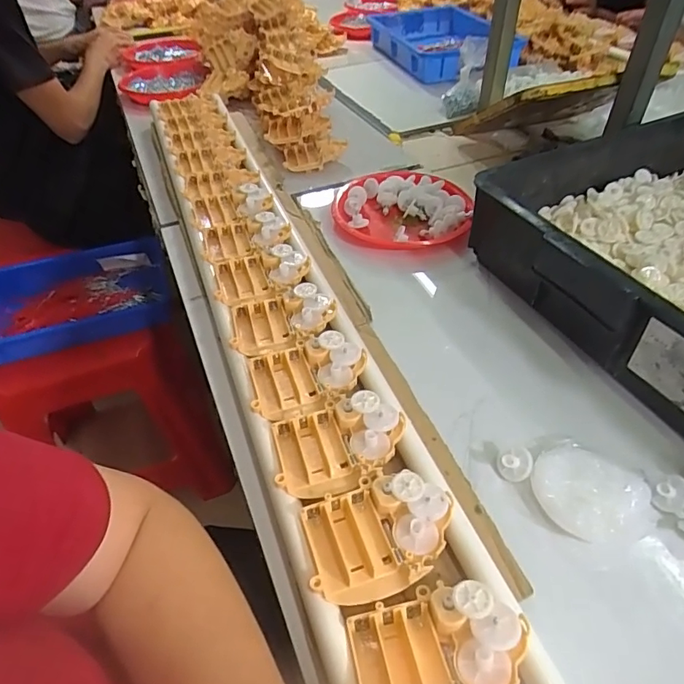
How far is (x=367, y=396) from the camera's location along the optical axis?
381 millimetres

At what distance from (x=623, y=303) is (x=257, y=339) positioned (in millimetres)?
315

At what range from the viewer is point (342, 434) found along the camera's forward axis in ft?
1.25

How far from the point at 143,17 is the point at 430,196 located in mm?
1469

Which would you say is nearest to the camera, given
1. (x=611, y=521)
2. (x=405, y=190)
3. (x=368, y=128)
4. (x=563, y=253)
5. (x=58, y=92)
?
(x=611, y=521)

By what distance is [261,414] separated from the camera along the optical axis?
40.1 cm

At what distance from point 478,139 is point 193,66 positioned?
2.421ft

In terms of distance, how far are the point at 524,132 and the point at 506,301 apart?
479 mm

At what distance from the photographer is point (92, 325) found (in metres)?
0.94

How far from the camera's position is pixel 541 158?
21.71 inches

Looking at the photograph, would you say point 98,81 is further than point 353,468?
Yes

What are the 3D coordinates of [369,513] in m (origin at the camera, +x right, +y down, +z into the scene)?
(0.019, 0.119, 0.339)

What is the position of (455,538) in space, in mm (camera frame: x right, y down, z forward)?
(76, 132, 330)

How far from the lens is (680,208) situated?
0.58 meters

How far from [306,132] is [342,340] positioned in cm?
48.1

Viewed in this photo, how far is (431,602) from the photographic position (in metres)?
0.29

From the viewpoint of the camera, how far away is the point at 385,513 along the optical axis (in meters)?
0.34

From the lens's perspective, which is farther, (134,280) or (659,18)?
(134,280)

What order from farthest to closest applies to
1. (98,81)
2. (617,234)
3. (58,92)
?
(98,81) → (58,92) → (617,234)

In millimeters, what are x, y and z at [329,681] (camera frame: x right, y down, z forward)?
(-7, 194, 280)

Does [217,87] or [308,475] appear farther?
[217,87]

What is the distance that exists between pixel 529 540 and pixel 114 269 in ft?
3.38

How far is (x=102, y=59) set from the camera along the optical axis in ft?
4.08
